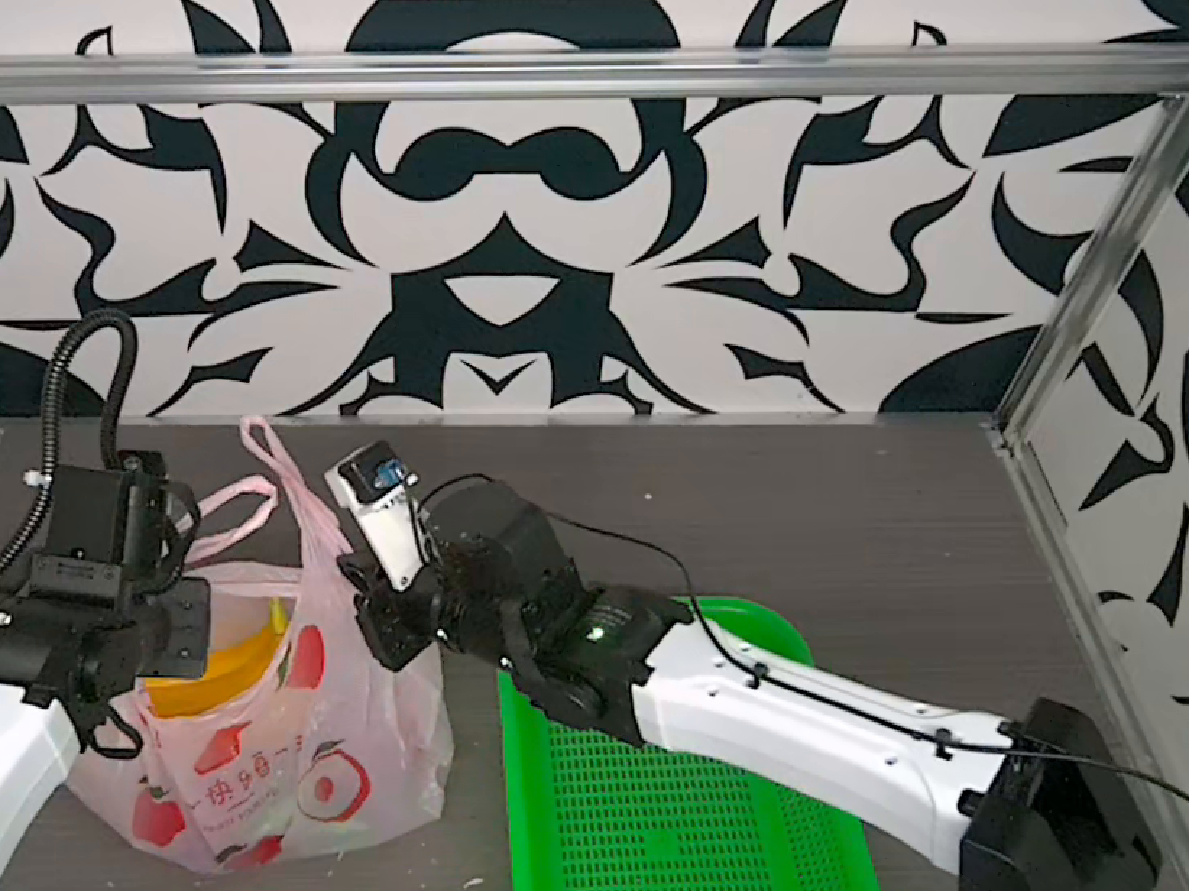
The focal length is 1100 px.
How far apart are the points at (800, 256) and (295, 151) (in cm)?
52.5
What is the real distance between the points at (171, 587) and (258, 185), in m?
0.505
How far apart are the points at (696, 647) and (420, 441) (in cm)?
72.3
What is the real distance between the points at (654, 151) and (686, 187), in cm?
5.4
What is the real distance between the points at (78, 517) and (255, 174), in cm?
57.4
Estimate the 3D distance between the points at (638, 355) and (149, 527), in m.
0.748
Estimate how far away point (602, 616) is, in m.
0.630
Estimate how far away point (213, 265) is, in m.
1.135
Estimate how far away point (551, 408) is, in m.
1.287
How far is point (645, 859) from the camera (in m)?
0.911
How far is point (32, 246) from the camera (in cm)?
111.0
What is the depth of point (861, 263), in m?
1.151
